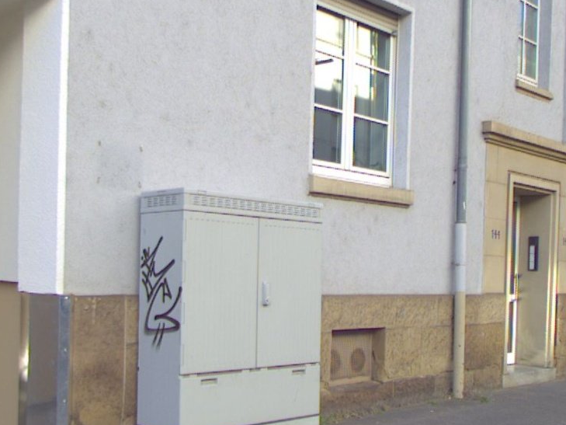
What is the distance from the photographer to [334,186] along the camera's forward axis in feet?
22.7

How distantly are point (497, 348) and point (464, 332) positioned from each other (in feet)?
3.15

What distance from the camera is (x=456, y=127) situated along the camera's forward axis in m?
8.48

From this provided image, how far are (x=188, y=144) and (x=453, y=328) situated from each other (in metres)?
3.92

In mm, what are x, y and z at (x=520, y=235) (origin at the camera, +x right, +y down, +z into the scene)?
(3165, 319, 10459)

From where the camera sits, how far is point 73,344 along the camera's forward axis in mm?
5001

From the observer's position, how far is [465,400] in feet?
26.1

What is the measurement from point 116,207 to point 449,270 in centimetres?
427

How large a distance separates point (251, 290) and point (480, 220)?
13.6ft

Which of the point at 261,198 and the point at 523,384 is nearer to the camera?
the point at 261,198

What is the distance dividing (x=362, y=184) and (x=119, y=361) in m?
2.96

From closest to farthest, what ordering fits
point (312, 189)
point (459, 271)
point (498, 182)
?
point (312, 189) → point (459, 271) → point (498, 182)

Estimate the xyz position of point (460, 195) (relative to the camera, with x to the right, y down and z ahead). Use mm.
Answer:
(1916, -163, 8510)

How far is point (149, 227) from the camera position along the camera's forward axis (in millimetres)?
5395

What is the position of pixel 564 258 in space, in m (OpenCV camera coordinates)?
(3.71, 0.60, 10.31)

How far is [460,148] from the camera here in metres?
8.51

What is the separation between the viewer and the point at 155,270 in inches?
208

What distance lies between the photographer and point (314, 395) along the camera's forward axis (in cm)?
672

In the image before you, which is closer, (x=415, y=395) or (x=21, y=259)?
(x=21, y=259)

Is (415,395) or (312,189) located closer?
(312,189)

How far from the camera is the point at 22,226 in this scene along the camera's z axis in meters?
5.24

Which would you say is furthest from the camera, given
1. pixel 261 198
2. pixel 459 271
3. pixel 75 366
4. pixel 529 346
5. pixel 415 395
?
pixel 529 346

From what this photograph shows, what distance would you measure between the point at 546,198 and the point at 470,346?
2692 millimetres
